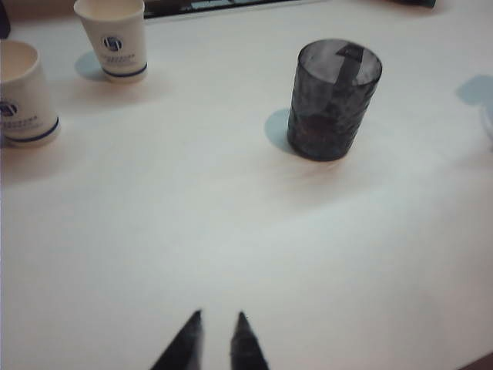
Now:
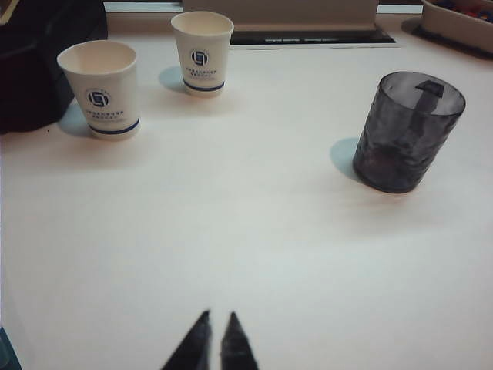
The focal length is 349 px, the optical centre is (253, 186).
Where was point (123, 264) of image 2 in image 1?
[65, 281]
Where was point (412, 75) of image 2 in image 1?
[330, 44]
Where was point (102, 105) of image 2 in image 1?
[10, 114]
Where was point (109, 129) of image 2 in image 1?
[27, 136]
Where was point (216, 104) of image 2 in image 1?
[141, 89]
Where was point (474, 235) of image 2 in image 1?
[402, 191]
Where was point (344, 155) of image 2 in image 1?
[279, 128]
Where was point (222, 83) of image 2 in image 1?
[144, 65]
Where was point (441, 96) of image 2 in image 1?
[360, 61]
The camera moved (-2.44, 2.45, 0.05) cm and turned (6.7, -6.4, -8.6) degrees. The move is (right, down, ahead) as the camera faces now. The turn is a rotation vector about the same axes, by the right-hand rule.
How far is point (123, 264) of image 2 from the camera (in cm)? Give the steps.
Match in image 1: (65, 281)
Lens distortion: small
Corrected for the turn = (65, 281) rotated by (-6.7, 6.4, 8.6) degrees = (93, 294)
Shift in x = 93 − 123 = -30 px
Pixels from centre = 93 − 253 = -160 px
Depth = (focal length × move right − pixels from centre × move ahead) / shift = (349 × (-2.44) − (-160) × 0.05) / (-30) = (-851.56 − (-8)) / (-30) = -843.56 / (-30) = 28.1 cm
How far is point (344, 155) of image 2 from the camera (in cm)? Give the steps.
Match in image 1: (279, 128)
Lens distortion: small
Corrected for the turn = (279, 128) rotated by (-6.7, 6.4, 8.6) degrees = (323, 176)
Shift in x = 323 − 344 = -21 px
Pixels from centre = 323 − 253 = 70 px
Depth = (focal length × move right − pixels from centre × move ahead) / shift = (349 × (-2.44) − 70 × 0.05) / (-21) = (-851.56 − 3.5) / (-21) = -855.06 / (-21) = 40.7 cm
